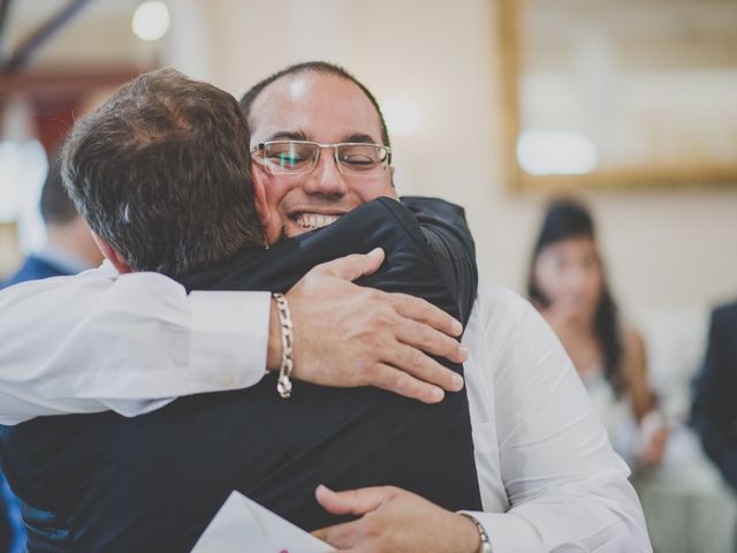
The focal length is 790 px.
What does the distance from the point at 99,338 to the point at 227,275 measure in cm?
19

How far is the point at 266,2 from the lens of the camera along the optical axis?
520cm

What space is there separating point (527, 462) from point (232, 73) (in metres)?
4.36

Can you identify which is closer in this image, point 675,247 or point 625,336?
point 625,336

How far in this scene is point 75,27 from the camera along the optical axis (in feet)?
25.2

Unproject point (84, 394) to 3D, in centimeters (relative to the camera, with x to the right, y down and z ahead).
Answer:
(-36, 15, 101)

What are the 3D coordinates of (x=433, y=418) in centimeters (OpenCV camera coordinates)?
(9, 19, 107)

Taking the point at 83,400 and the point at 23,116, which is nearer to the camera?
the point at 83,400

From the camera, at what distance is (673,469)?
3260 millimetres

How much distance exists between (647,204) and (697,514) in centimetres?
227

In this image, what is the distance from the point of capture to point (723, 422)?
2.82 metres

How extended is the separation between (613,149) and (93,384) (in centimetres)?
436

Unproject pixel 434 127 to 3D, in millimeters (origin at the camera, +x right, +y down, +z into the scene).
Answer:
(427, -961, 5098)

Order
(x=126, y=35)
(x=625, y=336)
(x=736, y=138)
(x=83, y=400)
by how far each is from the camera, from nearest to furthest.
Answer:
(x=83, y=400), (x=625, y=336), (x=736, y=138), (x=126, y=35)

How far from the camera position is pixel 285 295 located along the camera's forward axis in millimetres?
1116

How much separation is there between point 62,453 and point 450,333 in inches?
21.5

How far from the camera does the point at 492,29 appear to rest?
5.01 metres

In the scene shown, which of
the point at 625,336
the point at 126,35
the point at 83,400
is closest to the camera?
the point at 83,400

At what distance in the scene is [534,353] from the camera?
4.65ft

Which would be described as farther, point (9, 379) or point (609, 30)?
point (609, 30)

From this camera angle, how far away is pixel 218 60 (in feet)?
17.1

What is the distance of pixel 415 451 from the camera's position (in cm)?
105

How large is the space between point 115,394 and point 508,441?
0.70 meters
